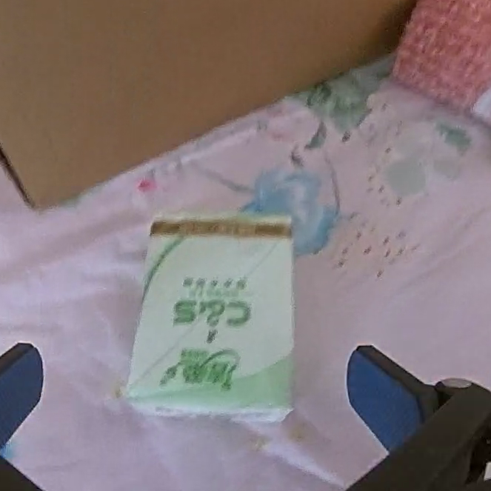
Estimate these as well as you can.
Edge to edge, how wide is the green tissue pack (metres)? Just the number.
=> 0.044
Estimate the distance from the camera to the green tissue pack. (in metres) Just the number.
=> 0.150
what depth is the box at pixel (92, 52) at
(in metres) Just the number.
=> 0.156
